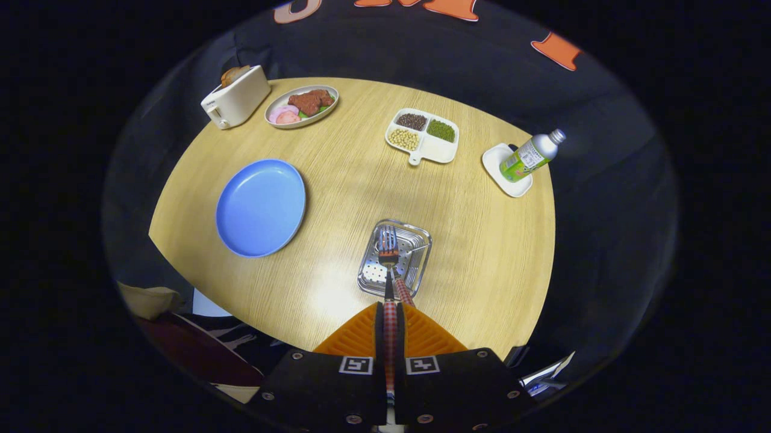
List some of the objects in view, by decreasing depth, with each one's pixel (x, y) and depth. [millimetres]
1. white divided plate: [491, 159]; 385 mm
2. white divided plate: [429, 147]; 366 mm
3. metal tray: [414, 243]; 320 mm
4. blue plate: [261, 208]; 308 mm
5. green bottle: [540, 150]; 245 mm

